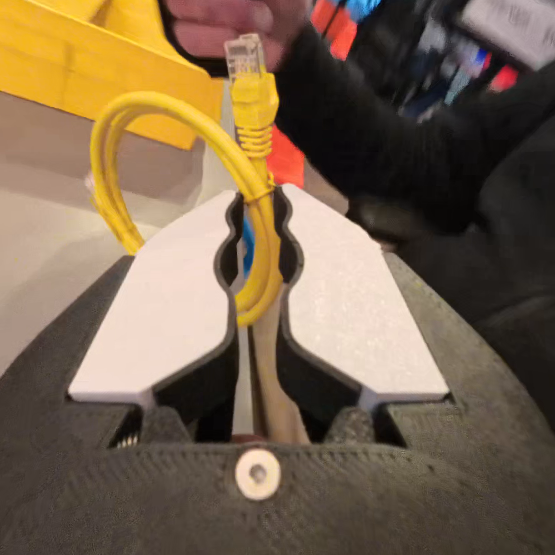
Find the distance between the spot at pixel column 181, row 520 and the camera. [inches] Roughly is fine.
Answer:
Around 2 inches.
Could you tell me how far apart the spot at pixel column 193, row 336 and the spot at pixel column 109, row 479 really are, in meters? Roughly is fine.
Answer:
It comes to 0.03 meters.
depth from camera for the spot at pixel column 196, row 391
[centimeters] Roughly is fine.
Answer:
About 7 centimeters.
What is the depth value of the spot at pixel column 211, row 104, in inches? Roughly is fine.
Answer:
Somewhere near 14 inches.
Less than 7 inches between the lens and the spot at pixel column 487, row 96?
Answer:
No.
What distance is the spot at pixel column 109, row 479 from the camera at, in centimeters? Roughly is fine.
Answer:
That's 5 centimeters.
